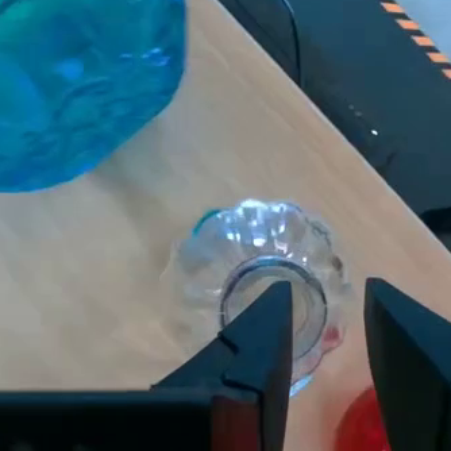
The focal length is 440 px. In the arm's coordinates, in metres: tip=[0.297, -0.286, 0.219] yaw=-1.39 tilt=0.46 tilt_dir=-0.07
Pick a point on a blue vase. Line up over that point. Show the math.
Blue vase: at (12, 73)
Spot straight below the gripper: (290, 282)
Error right in the image ≈ -0.071 m
Error up in the image ≈ 0.049 m
Image right, in the arm's axes = (cos(yaw), sin(yaw)) = (cos(-1.39), sin(-1.39)) = (0.180, -0.984)
Image up, in the arm's axes = (-sin(yaw), cos(yaw)) = (0.984, 0.180)
Move = error right · image right + error up · image up = -0.071 · (0.180, -0.984) + 0.049 · (0.984, 0.180) = (0.035, 0.079) m
Target = tip + move = (0.297, -0.286) + (0.035, 0.079) = (0.332, -0.207) m
Distance to move = √(0.035² + 0.079²) = 0.086 m
Lined up to begin with (within 0.02 m)? 0.086 ≥ 0.02, so no
